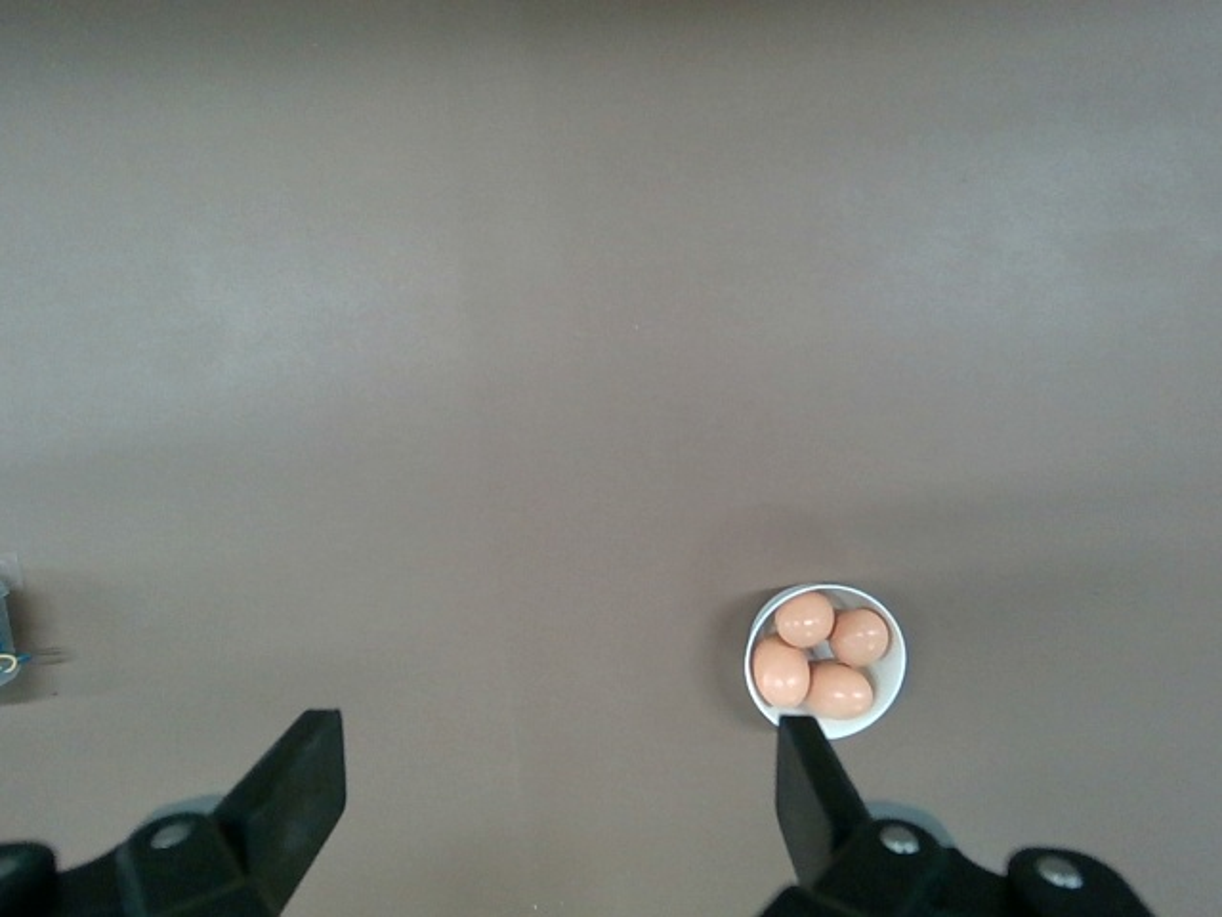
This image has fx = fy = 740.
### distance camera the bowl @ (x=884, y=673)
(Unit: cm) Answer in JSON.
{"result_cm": 53.9}

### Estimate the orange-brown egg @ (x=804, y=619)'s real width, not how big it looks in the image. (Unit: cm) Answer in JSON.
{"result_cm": 4.2}

